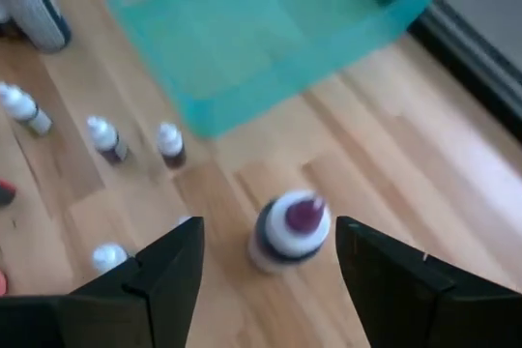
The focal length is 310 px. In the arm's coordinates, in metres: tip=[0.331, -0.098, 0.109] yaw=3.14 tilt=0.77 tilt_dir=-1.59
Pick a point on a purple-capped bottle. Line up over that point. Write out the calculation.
Purple-capped bottle: at (289, 230)
Going straight down, the gripper lands at: (264, 251)
Error right in the image ≈ 0.009 m
Error up in the image ≈ 0.005 m
Image right, in the arm's axes = (cos(yaw), sin(yaw)) = (cos(3.14), sin(3.14)) = (-1.000, 0.002)
Image up, in the arm's axes = (-sin(yaw), cos(yaw)) = (-0.002, -1.000)
Move = error right × image right + error up × image up = 0.009 × (-1.000, 0.002) + 0.005 × (-0.002, -1.000) = (-0.009, -0.005) m
New position = tip + move = (0.331, -0.098) + (-0.009, -0.005) = (0.322, -0.103) m
Length of the move = √((-0.009)² + (-0.005)²) = 0.010 m
Already lined up (within 0.02 m)? 0.010 < 0.02, so yes
